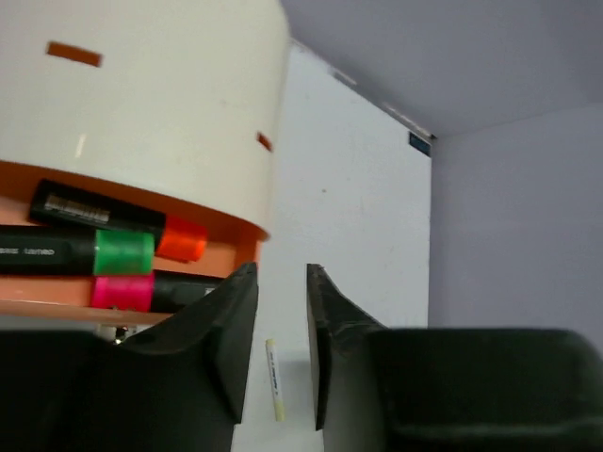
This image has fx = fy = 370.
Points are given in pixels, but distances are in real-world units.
How far off is point (187, 336) from point (132, 63)? Tell me briefly.
It's about 0.159 metres.
Which sits closer to the camera, point (516, 99) or point (330, 252), in this frame? Tell me briefly.
Closer: point (330, 252)
How far are point (61, 157) and point (330, 252) from each other? Tell me briefly.
0.521 metres or so.
Now find how far point (516, 99) is from point (556, 348). Tell me briefly.
Somewhere around 0.898 metres.
How far back from the lens is point (363, 281)? Tell me briefly.
The depth is 0.708 metres.
Tell which is farther away: point (61, 157) or point (556, 348). Tell me briefly.
Point (61, 157) is further.
In this picture, how far from the camera is point (187, 336)? Tell me briefly.
Close to 0.075 metres.
